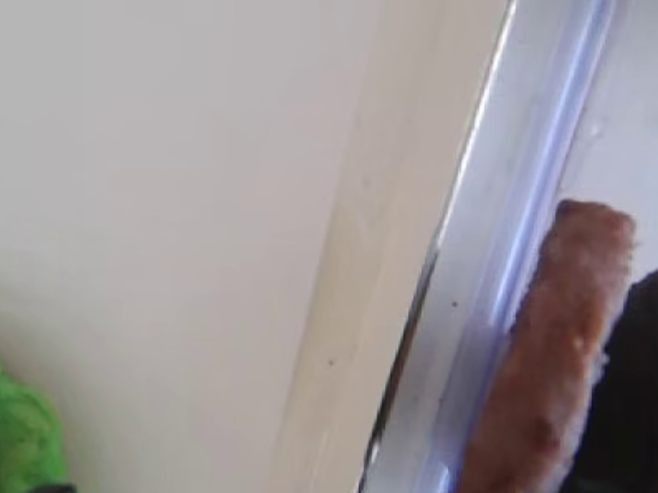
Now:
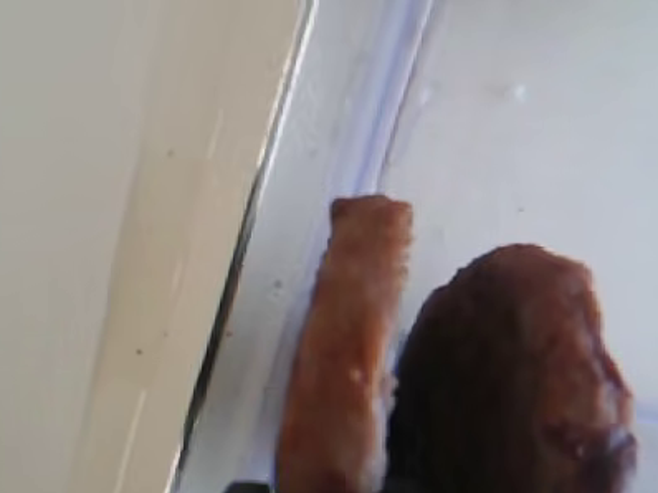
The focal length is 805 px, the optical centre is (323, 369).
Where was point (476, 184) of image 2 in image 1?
[646, 209]
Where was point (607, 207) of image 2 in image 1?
out of view
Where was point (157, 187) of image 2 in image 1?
[352, 219]
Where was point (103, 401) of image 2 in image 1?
[300, 407]
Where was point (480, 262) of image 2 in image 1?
[654, 276]
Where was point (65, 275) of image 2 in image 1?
[272, 296]
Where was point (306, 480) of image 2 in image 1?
[506, 451]
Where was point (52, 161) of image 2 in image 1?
[265, 199]
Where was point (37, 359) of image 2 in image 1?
[246, 369]
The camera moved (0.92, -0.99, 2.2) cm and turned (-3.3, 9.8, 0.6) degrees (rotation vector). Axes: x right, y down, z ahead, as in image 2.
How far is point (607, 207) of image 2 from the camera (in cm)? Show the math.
In image 1: out of view, so can't triangulate
Depth by eye ≈ 21.0 cm
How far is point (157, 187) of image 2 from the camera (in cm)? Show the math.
In image 1: (352, 219)
Lens distortion: small
With the camera's turn undone = (352, 219) rotated by (3.3, -9.8, -0.6) degrees = (211, 169)
Disparity in x = 211 - 157 = 54 px
Pixels from centre = 211 - 323 = -112 px
Depth = (focal length * move right - pixels from centre * move ahead) / disparity = (805 * 0.92 - (-112) * 2.2) / 54 = (740.6 - (-246.4)) / 54 = 987 / 54 = 18.3 cm
